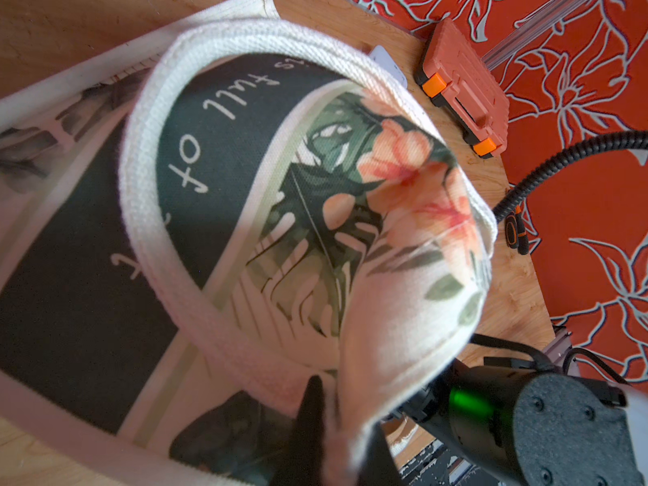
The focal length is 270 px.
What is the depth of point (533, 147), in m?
0.752
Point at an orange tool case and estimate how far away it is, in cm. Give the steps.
Pixel: (453, 76)
Opposite edges: (427, 43), (506, 144)
Size in the image = √((506 − 427)² + (144 − 43)²) = 128 px
Actual size ≈ 27.5 cm
Depth = focal length × actual size / size in the image = 270 × 27.5 / 128 = 58.0 cm
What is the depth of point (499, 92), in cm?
67.7
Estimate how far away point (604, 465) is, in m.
0.139
